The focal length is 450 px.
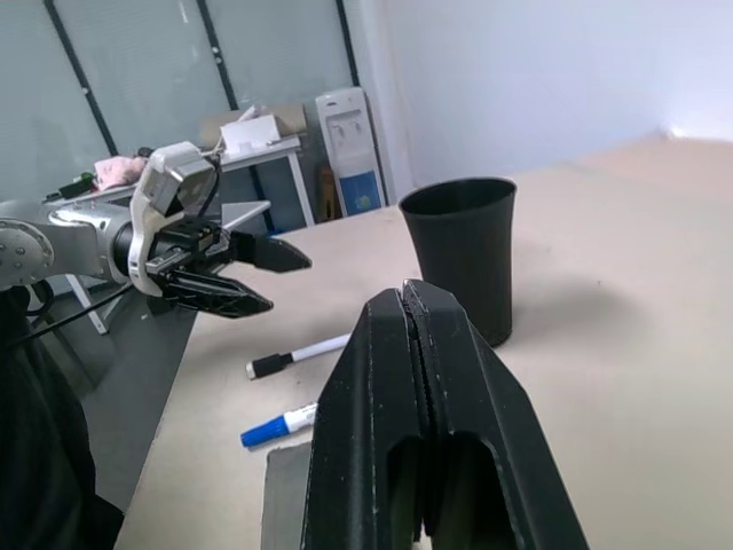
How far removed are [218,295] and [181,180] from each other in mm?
91

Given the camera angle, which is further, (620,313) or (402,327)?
(620,313)

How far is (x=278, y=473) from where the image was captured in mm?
265

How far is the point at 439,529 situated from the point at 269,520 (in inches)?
8.24

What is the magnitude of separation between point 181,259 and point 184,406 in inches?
4.67

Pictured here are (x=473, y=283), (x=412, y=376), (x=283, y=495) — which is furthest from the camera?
(x=473, y=283)

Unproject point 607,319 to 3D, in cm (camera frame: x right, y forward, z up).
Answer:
(18.4, 34.0, -3.3)

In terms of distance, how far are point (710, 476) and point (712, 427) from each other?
3.3 cm

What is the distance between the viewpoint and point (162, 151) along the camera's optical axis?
0.986 ft

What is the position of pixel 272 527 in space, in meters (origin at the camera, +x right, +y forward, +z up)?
(-0.047, 0.236, -0.132)

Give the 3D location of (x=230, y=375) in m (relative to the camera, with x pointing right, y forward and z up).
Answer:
(-0.112, 0.385, -0.085)

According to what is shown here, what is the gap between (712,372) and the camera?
0.268 metres

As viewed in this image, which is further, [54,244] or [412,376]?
[54,244]

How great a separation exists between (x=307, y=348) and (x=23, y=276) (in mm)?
222

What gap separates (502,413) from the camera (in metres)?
0.060

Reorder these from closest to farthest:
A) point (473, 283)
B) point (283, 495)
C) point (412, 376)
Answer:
point (412, 376), point (283, 495), point (473, 283)

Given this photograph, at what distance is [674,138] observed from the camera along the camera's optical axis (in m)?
0.746

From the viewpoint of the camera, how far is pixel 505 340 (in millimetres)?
346

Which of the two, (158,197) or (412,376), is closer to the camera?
(412,376)

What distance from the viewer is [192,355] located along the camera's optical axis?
434 millimetres

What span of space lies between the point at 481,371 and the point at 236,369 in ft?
1.173

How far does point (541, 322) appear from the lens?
357 mm

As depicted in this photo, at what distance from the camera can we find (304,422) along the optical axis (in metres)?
0.305
